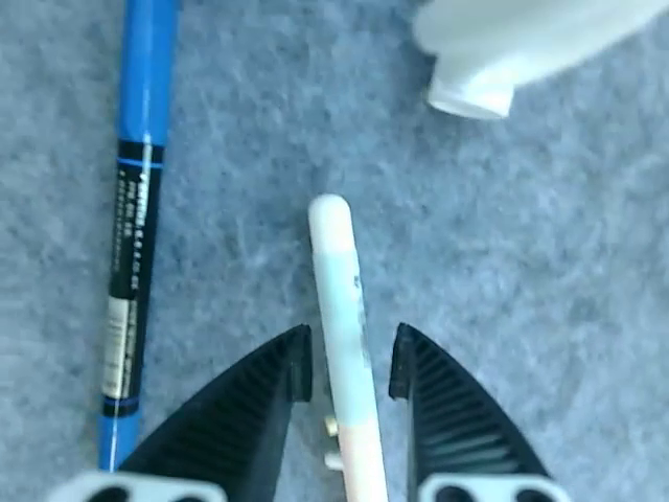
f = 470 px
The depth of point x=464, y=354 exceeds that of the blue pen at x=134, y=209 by 0.023 m.
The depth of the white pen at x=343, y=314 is 0.124 m.
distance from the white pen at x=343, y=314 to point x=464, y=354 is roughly 0.042 m
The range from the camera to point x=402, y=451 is 0.145 m.
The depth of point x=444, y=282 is 0.137 m.
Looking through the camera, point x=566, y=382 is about 0.143 m away.
